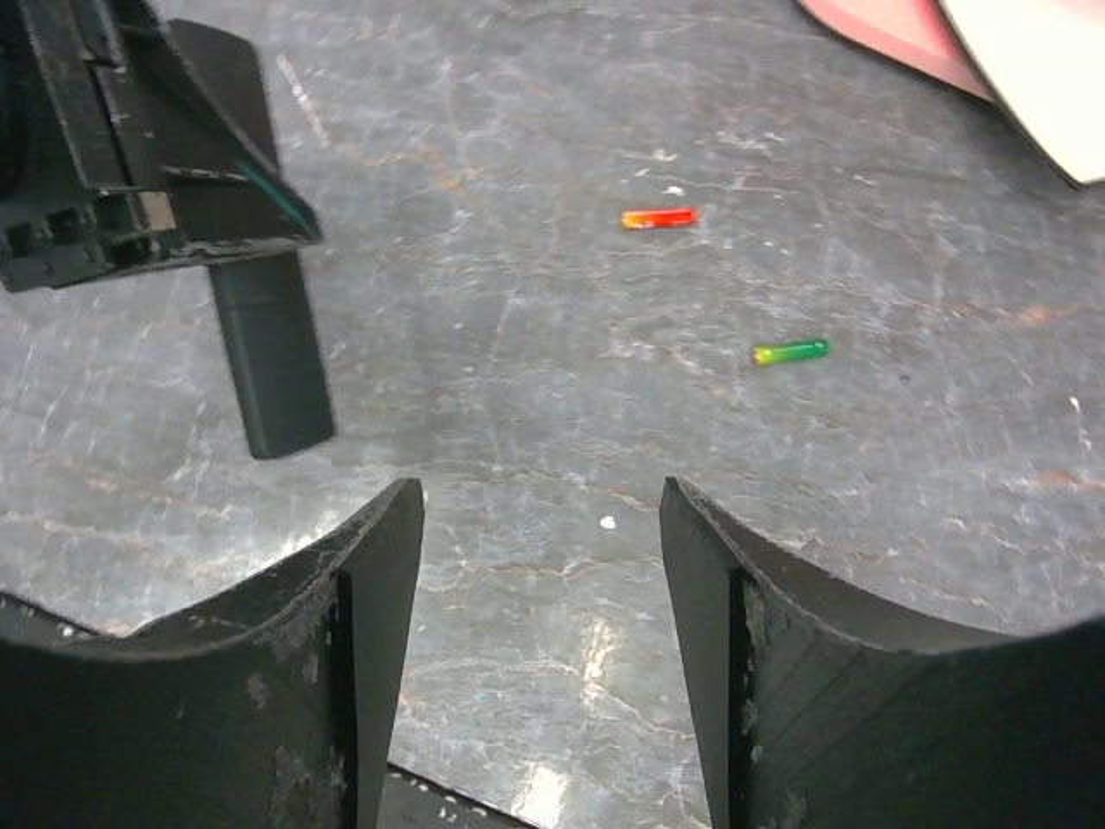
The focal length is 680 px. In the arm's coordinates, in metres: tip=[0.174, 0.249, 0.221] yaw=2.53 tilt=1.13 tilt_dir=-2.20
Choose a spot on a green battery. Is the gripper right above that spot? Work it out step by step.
Green battery: at (791, 353)
Where the gripper would land: (525, 551)
Gap right in the image: about 0.150 m
Gap up in the image: about 0.108 m
Image right, in the arm's axes = (cos(yaw), sin(yaw)) = (cos(2.53), sin(2.53)) = (-0.819, 0.574)
Image up, in the arm's axes = (-sin(yaw), cos(yaw)) = (-0.574, -0.819)
Move = gap right * image right + gap up * image up = 0.150 * (-0.819, 0.574) + 0.108 * (-0.574, -0.819) = (-0.185, -0.002) m
Target = tip + move = (0.174, 0.249) + (-0.185, -0.002) = (-0.011, 0.247) m
Distance to move = sqrt((-0.185)^2 + (-0.002)^2) = 0.185 m
Lined up (within 0.02 m)? 0.185 >= 0.02, so no
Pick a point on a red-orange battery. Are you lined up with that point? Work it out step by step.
Red-orange battery: at (658, 218)
Where the gripper would land: (525, 551)
Gap right in the image: about 0.078 m
Gap up in the image: about 0.189 m
Image right, in the arm's axes = (cos(yaw), sin(yaw)) = (cos(2.53), sin(2.53)) = (-0.819, 0.574)
Image up, in the arm's axes = (-sin(yaw), cos(yaw)) = (-0.574, -0.819)
Move = gap right * image right + gap up * image up = 0.078 * (-0.819, 0.574) + 0.189 * (-0.574, -0.819) = (-0.172, -0.110) m
Target = tip + move = (0.174, 0.249) + (-0.172, -0.110) = (0.002, 0.139) m
Distance to move = sqrt((-0.172)^2 + (-0.110)^2) = 0.204 m
Lined up (within 0.02 m)? 0.204 >= 0.02, so no
